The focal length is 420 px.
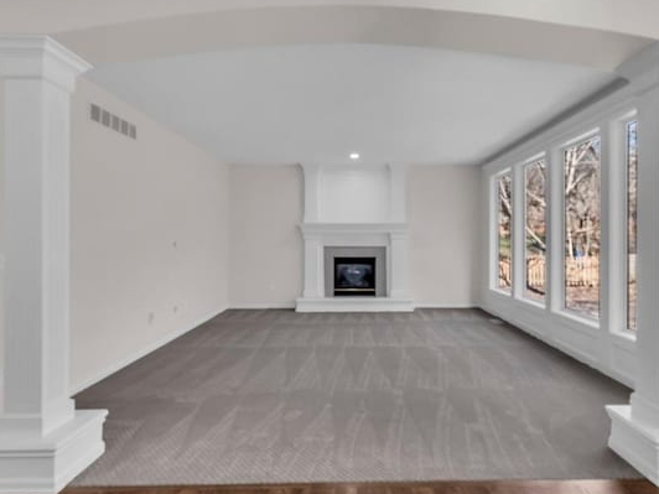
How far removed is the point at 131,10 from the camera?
233cm

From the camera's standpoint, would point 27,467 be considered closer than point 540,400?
Yes

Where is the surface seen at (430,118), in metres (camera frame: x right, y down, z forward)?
(1.21, -1.53, 4.96)

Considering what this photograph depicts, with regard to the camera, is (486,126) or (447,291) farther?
(447,291)

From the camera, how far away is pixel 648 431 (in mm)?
2239

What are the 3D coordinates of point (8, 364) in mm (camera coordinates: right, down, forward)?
(-1713, 629, 2368)

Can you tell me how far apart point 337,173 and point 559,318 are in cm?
489

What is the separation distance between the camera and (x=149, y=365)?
4569 millimetres

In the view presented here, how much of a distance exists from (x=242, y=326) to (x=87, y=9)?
16.1 ft

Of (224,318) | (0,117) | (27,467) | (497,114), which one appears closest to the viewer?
(27,467)

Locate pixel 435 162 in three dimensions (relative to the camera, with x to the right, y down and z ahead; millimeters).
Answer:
(1978, -1566, 7748)

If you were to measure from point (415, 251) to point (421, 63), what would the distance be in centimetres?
502

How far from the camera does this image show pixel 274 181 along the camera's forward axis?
826 centimetres

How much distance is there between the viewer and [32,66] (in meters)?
2.36

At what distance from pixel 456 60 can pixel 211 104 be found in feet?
8.57

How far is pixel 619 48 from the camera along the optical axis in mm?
2351

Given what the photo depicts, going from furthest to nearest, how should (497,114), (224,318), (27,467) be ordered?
(224,318)
(497,114)
(27,467)

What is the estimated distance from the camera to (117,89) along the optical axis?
426 cm

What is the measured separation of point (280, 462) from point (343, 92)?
10.6ft

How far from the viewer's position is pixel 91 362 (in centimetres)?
404

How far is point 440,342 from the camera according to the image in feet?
17.6

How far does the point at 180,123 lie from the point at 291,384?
11.5 ft

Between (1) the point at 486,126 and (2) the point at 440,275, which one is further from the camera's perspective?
(2) the point at 440,275
